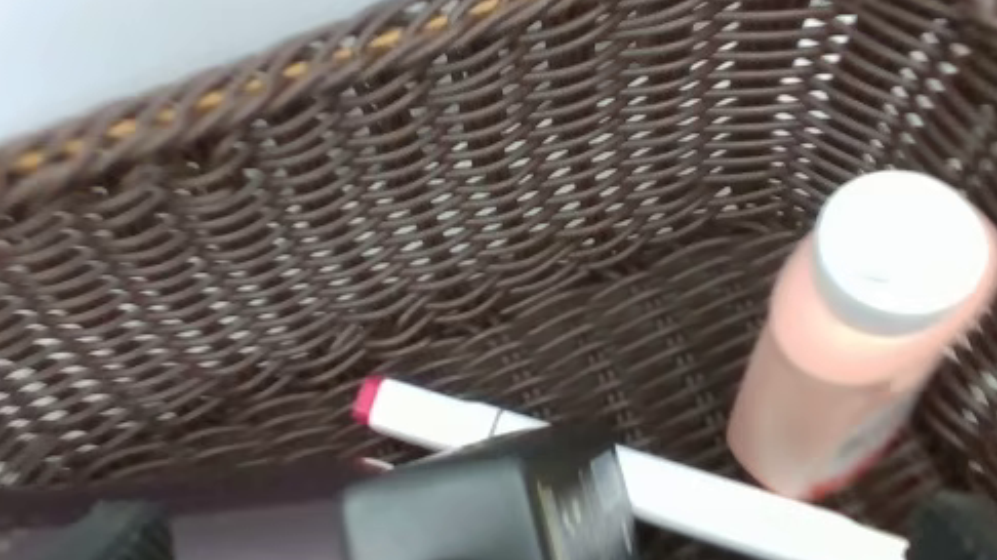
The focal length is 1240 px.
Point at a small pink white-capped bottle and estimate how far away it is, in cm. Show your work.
Pixel: (895, 273)
Edge pixels: (778, 280), (924, 383)
Size in the image = sqrt((924 - 778)**2 + (383 - 280)**2) = 179 px
Actual size ~ 3.5 cm
Distance from the camera = focal length * actual size / size in the image = 1240 * 3.5 / 179 = 24.2 cm
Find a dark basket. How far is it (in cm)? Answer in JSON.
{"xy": [526, 187], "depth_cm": 32.3}
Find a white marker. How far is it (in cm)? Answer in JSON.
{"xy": [799, 536], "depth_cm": 29.3}
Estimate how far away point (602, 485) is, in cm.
26.3
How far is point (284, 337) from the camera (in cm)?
33.6
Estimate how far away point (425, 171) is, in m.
0.312
